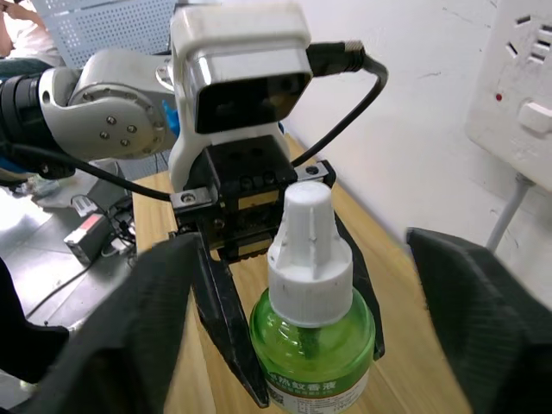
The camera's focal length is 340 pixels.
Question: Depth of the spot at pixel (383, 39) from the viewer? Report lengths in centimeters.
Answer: about 33.0 centimetres

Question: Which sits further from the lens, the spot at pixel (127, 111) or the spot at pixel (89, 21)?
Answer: the spot at pixel (89, 21)

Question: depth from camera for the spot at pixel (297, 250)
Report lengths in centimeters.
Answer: about 9.6 centimetres

